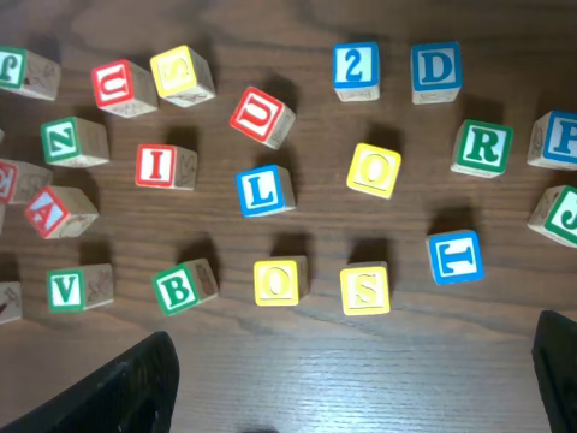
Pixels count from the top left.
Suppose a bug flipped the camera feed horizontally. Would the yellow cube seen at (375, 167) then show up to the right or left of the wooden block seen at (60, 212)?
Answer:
left
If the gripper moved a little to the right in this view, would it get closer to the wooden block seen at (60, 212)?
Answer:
no
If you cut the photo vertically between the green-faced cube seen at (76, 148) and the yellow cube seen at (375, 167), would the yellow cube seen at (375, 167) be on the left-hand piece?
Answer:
no
